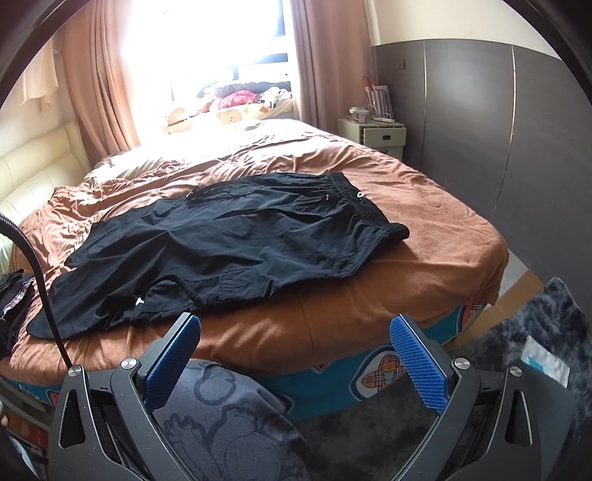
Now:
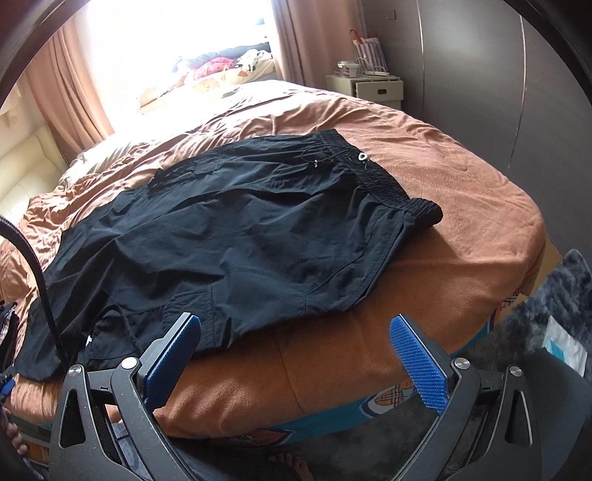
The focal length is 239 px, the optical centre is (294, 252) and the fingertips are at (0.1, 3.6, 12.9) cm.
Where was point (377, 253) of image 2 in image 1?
[363, 252]
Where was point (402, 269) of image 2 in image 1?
[380, 264]
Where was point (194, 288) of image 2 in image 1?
[242, 267]
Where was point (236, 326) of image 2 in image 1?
[277, 283]
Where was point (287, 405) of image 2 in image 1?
[304, 337]
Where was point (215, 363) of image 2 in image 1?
[257, 309]
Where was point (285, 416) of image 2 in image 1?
[301, 347]
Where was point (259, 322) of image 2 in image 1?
[292, 280]
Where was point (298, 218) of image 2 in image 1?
[315, 230]
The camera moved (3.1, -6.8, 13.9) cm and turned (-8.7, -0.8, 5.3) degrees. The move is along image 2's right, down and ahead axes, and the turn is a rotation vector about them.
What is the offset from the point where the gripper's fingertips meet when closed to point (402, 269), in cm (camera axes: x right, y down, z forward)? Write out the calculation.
Same point in image 1: (380, 264)
Lens distortion: small
Corrected for the turn = (380, 264) rotated by (8.7, 0.8, -5.3) degrees = (383, 219)
Parallax in y = 219 - 269 = -50 px
Pixels from centre = 219 - 252 = -33 px
Depth = (focal length · move down - pixels from centre · move ahead) / parallax = (239 · (-6.8) - (-33) · 13.9) / (-50) = (-1625.2 - (-458.7)) / (-50) = -1166.5 / (-50) = 23.3 cm
Right of the camera ≈ 11.5 cm
Down from the camera ≈ 1.8 cm
From the fingertips = (right, down, depth) - fingertips = (11.5, 1.8, 23.3) - (0.1, 3.6, 12.9) = (11.4, -1.8, 10.4) cm
Between the fingers? no
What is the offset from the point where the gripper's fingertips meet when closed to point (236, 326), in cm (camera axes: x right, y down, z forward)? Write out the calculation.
Same point in image 1: (277, 283)
Lens distortion: small
Corrected for the turn = (277, 283) rotated by (8.7, 0.8, -5.3) degrees = (282, 248)
Parallax in y = 248 - 326 = -78 px
Pixels from centre = 248 - 252 = -4 px
Depth = (focal length · move down - pixels from centre · move ahead) / parallax = (239 · (-6.8) - (-4) · 13.9) / (-78) = (-1625.2 - (-55.6)) / (-78) = -1569.6 / (-78) = 20.1 cm
Right of the camera ≈ -5.2 cm
Down from the camera ≈ 6.6 cm
From the fingertips = (right, down, depth) - fingertips = (-5.2, 6.6, 20.1) - (0.1, 3.6, 12.9) = (-5.3, 3.0, 7.2) cm
Between the fingers? no
